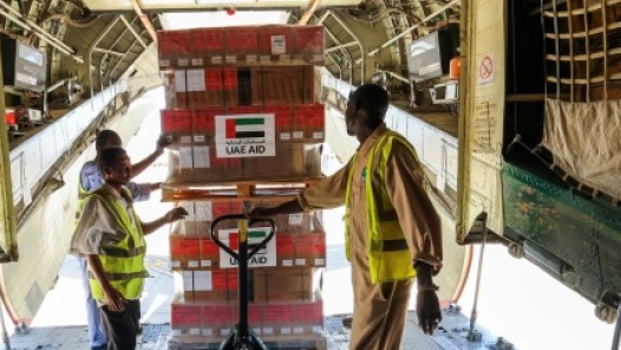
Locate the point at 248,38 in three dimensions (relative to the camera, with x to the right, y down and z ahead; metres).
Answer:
(-0.59, -1.24, 5.11)

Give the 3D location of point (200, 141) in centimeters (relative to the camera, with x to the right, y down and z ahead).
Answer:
(-104, -31, 509)

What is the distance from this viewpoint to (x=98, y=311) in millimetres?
5582

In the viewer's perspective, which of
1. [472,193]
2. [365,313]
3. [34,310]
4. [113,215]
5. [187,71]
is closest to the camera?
[365,313]

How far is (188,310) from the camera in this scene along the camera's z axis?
547cm

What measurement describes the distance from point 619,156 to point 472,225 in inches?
94.0

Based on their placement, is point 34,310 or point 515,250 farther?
point 34,310

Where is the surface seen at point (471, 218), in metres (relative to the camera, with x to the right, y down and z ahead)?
(1.81, 0.51, 6.50)

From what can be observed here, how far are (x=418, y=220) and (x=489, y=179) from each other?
3211 mm

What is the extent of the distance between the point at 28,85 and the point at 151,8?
389 cm

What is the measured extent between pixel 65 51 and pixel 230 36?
27.6ft

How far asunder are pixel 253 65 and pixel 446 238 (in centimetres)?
655

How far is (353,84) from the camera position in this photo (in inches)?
582

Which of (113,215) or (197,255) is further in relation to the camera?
(197,255)

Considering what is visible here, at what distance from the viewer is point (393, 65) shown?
13.8m

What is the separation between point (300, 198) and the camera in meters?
4.38

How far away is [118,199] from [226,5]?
912cm

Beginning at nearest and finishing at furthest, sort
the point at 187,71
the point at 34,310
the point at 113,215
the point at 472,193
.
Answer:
the point at 113,215, the point at 187,71, the point at 472,193, the point at 34,310

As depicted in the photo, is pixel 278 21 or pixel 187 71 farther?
pixel 278 21

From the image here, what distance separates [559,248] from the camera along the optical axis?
204 inches

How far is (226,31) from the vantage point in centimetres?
510

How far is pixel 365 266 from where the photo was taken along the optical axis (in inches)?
138

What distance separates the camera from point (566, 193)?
5057 mm
